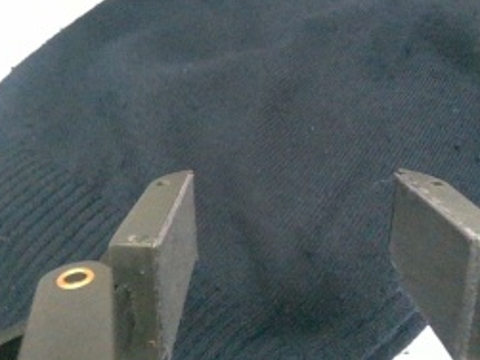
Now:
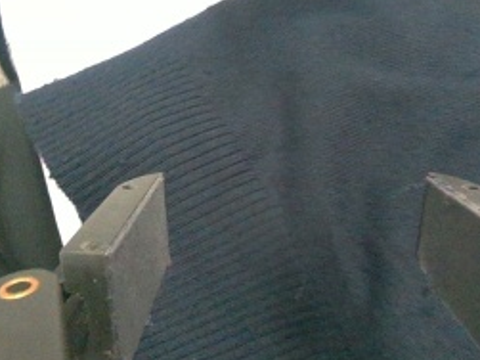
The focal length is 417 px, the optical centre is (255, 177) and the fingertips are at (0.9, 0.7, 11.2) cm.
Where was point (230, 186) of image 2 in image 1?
[83, 222]
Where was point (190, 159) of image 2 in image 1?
[30, 213]
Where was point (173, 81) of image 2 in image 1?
out of view
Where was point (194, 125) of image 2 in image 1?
[25, 179]
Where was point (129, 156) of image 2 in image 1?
out of view
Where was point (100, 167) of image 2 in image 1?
out of view
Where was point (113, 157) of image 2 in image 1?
out of view
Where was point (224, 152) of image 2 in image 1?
[65, 192]
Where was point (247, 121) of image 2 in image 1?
[81, 154]
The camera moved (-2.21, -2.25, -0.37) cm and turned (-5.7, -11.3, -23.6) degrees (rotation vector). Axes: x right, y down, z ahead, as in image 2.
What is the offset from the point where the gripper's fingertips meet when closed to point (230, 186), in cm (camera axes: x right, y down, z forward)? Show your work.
In image 1: (83, 222)
Lens distortion: small
Without the rotation = (83, 222) rotated by (5.7, 11.3, 23.6) degrees = (176, 128)
Parallax in y = 128 - 186 = -58 px
Pixels from centre = 128 - 177 = -49 px
Depth = (focal length * move down - pixels from centre * move ahead) / parallax = (417 * (-2.25) - (-49) * (-0.37)) / (-58) = (-938.25 - 18.13) / (-58) = -956.38 / (-58) = 16.5 cm
Right of the camera = (x - centre x) * depth / focal length = (230 - 255) * 16.5 / 417 = -1.0 cm
Down from the camera = (y - centre y) * depth / focal length = (186 - 177) * 16.5 / 417 = 0.4 cm
From the fingertips = (right, down, depth) - fingertips = (-1.0, 0.4, 16.5) - (0.9, 0.7, 11.2) = (-1.9, -0.3, 5.3) cm
Between the fingers? no
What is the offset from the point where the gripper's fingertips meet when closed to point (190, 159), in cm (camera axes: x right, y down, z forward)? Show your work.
In image 1: (30, 213)
Lens distortion: small
Without the rotation = (30, 213) rotated by (5.7, 11.3, 23.6) degrees = (136, 101)
Parallax in y = 101 - 159 = -58 px
Pixels from centre = 101 - 177 = -76 px
Depth = (focal length * move down - pixels from centre * move ahead) / parallax = (417 * (-2.25) - (-76) * (-0.37)) / (-58) = (-938.25 - 28.12) / (-58) = -966.37 / (-58) = 16.7 cm
Right of the camera = (x - centre x) * depth / focal length = (190 - 255) * 16.7 / 417 = -2.6 cm
Down from the camera = (y - centre y) * depth / focal length = (159 - 177) * 16.7 / 417 = -0.7 cm
From the fingertips = (right, down, depth) - fingertips = (-2.6, -0.7, 16.7) - (0.9, 0.7, 11.2) = (-3.5, -1.4, 5.5) cm
Between the fingers? no
